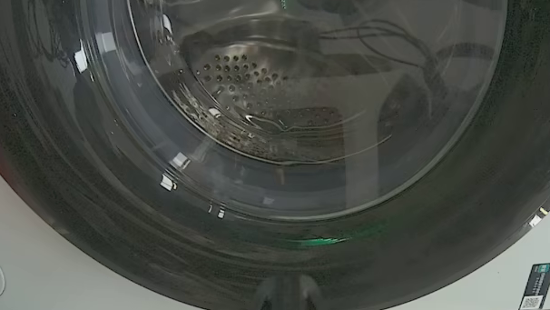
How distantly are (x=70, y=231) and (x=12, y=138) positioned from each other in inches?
3.51

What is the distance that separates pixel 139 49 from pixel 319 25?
5.98 inches

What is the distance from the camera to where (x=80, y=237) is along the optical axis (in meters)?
0.40

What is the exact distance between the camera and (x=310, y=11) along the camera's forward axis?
380 millimetres

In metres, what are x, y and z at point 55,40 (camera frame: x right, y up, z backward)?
(-0.156, 0.080, -0.345)

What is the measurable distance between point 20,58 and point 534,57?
367 mm

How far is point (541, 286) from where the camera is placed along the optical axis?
17.11 inches

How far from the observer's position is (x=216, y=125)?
42.1 cm

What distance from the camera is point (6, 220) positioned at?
452 millimetres

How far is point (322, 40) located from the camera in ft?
1.26

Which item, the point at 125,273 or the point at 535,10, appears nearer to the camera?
the point at 535,10

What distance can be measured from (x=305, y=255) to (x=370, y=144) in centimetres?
11.6

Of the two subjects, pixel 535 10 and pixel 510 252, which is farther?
pixel 510 252

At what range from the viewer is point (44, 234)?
45.7cm

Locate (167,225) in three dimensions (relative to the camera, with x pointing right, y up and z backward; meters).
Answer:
(-0.095, -0.063, -0.397)

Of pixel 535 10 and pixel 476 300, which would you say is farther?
pixel 476 300

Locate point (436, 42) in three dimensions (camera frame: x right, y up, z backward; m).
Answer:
(0.124, 0.085, -0.350)

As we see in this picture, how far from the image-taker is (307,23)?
384mm

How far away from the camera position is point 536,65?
318 millimetres

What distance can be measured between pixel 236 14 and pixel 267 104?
7.6 cm

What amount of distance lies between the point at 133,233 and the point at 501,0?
1.129ft
